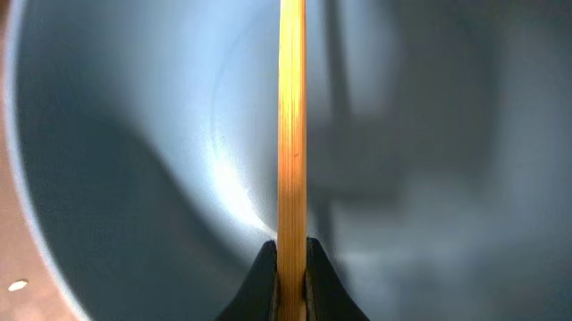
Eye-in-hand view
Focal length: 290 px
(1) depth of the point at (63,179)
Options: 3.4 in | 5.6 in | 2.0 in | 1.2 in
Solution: 3.4 in
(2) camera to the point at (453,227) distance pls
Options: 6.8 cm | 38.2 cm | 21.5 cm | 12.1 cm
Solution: 12.1 cm
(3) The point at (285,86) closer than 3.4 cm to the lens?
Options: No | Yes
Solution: No
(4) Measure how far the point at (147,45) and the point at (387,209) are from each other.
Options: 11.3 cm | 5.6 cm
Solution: 11.3 cm
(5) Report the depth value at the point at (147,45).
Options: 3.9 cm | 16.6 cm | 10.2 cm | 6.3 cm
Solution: 10.2 cm
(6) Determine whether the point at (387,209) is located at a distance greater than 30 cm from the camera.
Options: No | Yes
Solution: No
